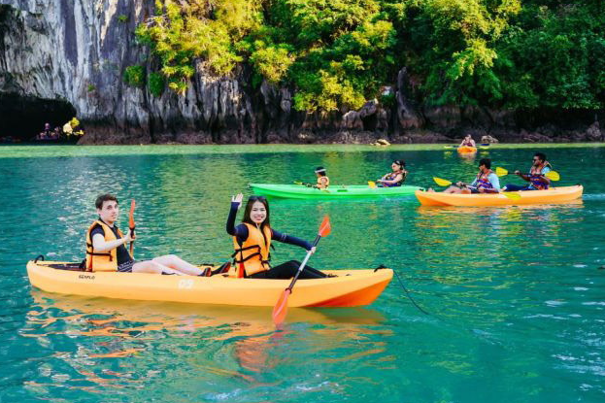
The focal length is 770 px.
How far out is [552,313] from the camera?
764 centimetres

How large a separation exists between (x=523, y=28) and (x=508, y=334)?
35302mm

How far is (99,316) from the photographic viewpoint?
25.4ft

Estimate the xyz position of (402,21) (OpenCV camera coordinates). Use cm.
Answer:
(512, -925, 4029)

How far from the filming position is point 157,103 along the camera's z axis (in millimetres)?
41611

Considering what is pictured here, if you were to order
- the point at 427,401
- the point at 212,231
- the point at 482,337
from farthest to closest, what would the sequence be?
the point at 212,231 > the point at 482,337 > the point at 427,401

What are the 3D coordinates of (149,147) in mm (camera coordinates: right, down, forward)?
(-7939, -2812, 39627)

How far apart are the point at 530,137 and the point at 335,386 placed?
113 feet

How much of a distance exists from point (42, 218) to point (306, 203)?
5.43m

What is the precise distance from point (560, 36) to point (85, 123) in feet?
84.7

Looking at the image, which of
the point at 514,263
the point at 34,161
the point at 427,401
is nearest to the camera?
the point at 427,401

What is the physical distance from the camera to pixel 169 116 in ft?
137

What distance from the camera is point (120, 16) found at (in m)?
41.2

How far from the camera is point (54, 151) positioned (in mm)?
38561

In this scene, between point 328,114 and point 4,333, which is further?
point 328,114

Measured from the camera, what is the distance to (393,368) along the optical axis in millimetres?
6158

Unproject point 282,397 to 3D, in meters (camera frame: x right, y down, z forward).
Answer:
(-0.15, 1.40, 5.51)

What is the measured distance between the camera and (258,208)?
25.6 ft

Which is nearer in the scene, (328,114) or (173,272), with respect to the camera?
(173,272)

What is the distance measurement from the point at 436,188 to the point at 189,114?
24.4 m

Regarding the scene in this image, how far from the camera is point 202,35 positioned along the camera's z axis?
39.8m

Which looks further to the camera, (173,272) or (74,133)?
(74,133)

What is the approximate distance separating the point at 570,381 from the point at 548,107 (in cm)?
3472
